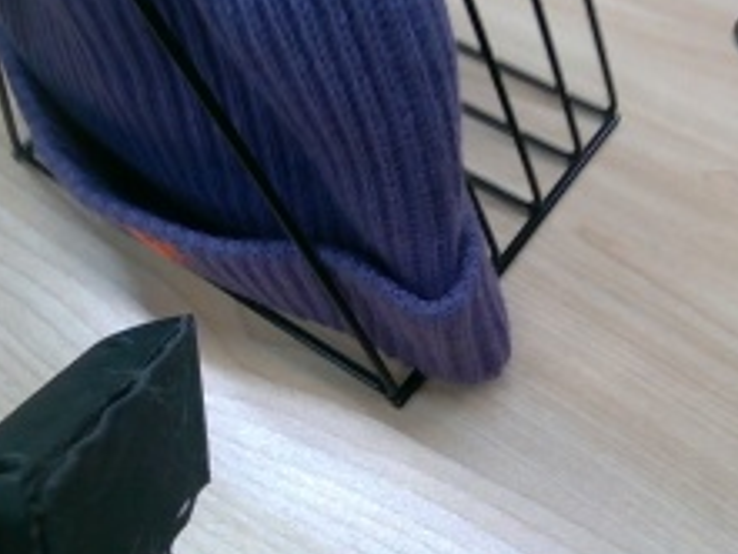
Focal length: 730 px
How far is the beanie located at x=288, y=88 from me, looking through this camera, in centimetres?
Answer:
16.2 centimetres
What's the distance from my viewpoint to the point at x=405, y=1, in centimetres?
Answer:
14.7 centimetres
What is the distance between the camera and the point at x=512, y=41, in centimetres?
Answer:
33.2 centimetres
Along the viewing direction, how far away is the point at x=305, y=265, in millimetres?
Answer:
206 millimetres
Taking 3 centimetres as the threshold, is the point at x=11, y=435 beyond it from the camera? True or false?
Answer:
true
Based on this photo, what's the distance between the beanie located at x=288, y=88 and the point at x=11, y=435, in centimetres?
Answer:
10.8 centimetres
